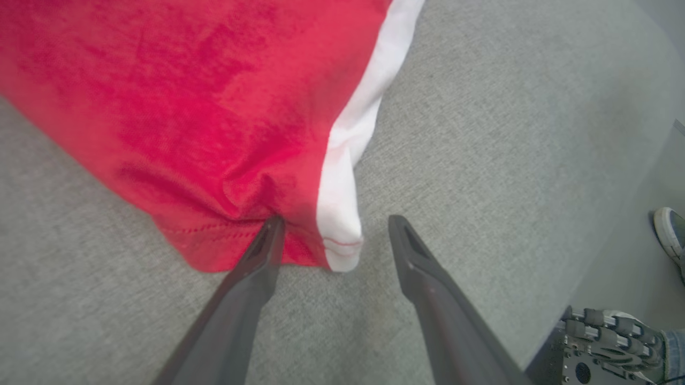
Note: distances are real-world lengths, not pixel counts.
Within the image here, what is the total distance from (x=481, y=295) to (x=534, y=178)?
0.08 meters

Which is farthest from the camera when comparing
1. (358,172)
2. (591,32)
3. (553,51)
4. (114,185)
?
(591,32)

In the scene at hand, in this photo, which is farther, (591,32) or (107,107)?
(591,32)

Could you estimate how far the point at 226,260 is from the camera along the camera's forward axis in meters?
0.09

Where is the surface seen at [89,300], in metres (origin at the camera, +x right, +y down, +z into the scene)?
(-0.078, 0.030, 0.077)

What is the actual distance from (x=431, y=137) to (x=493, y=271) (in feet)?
0.23

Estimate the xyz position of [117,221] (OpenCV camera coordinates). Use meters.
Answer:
(-0.075, 0.005, 0.086)

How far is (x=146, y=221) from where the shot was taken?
8.9 centimetres

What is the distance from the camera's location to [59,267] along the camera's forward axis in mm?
78

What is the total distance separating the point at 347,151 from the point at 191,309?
3.00 inches

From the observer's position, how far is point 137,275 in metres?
0.08

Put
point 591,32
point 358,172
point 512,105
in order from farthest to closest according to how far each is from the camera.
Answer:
point 591,32, point 512,105, point 358,172

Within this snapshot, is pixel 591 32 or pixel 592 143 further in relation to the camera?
pixel 591 32

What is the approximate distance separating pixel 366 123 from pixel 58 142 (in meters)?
0.11

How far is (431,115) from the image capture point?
0.14 m

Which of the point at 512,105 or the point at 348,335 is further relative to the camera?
the point at 512,105

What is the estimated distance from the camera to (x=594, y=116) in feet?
0.58

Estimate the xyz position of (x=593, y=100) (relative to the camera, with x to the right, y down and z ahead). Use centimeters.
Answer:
(18.5, -7.7, 18.4)

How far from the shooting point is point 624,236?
0.15 metres

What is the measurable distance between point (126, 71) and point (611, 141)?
0.28m

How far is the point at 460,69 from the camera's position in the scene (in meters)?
0.15

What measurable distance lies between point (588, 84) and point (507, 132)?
114 mm

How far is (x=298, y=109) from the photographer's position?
10.1cm
